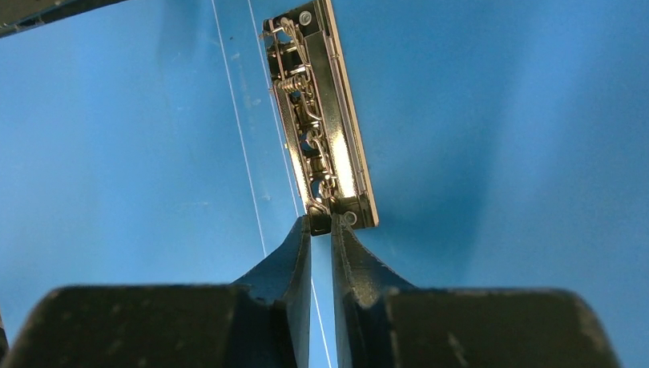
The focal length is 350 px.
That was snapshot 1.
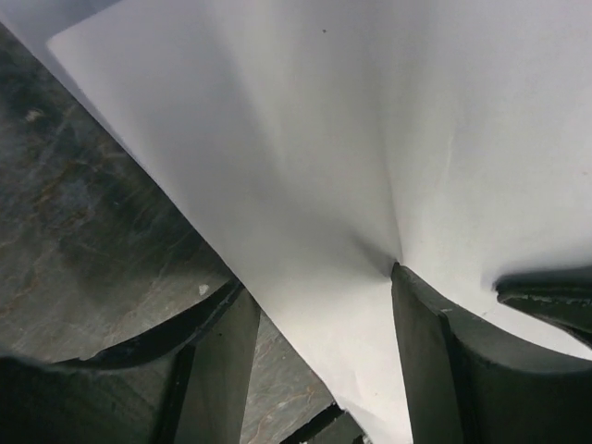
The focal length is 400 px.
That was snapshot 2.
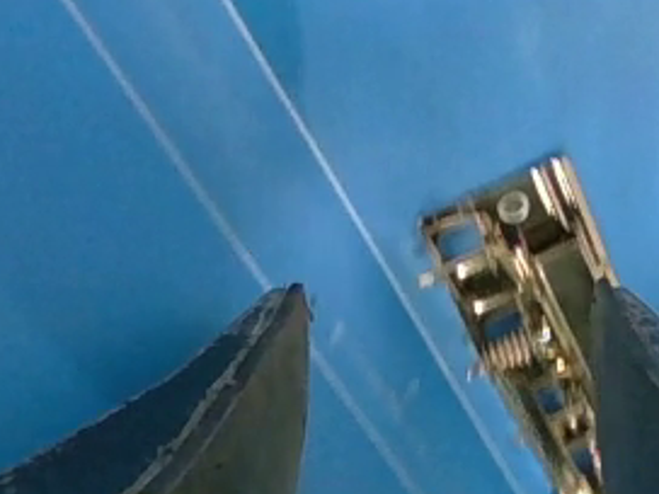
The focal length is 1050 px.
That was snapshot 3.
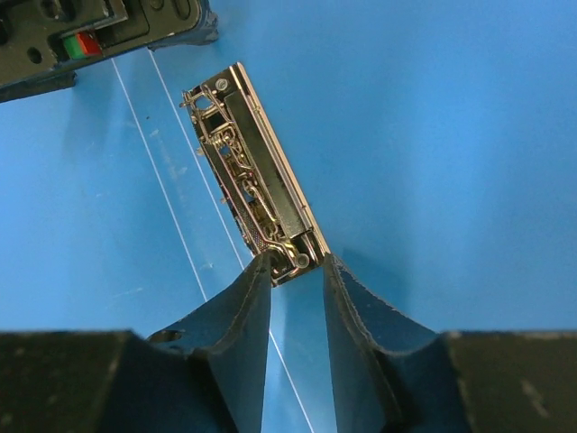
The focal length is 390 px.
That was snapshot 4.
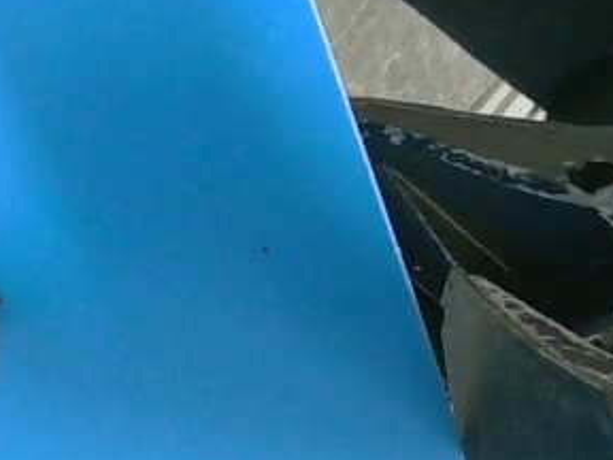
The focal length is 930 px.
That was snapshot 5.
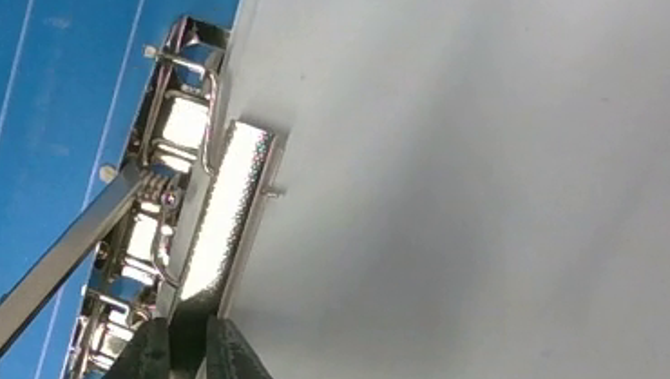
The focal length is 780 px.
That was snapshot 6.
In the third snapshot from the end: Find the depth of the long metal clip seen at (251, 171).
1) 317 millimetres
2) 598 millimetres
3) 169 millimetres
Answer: 3
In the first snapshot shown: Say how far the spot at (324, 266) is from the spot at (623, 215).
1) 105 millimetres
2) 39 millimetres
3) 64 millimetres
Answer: 1
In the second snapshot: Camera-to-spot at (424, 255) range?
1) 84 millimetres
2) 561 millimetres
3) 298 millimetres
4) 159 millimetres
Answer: 4
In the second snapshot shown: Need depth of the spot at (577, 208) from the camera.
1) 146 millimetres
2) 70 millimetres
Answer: 1
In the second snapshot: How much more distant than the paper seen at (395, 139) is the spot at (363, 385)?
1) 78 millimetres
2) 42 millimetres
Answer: 1
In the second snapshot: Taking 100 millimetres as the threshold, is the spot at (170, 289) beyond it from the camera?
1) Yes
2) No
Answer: 1
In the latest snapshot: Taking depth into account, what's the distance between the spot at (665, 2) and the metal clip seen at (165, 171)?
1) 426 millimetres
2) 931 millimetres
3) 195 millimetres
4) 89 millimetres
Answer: 4
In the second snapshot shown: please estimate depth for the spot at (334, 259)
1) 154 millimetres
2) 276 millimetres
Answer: 1
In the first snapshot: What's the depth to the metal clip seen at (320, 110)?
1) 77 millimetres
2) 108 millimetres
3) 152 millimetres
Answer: 3
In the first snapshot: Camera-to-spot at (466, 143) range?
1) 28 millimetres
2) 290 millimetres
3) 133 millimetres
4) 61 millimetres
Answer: 3
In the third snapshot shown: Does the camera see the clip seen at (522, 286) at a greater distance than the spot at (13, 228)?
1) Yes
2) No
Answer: 1
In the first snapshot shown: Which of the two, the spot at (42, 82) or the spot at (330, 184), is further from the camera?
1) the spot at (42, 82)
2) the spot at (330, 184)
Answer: 1
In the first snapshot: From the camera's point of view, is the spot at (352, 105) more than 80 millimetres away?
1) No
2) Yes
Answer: 2
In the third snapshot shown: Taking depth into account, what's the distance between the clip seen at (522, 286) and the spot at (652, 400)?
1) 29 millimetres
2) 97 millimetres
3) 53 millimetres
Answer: 2
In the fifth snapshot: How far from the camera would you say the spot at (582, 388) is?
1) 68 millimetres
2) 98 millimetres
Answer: 2
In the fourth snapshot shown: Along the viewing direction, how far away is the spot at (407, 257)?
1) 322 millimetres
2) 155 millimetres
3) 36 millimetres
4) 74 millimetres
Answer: 2
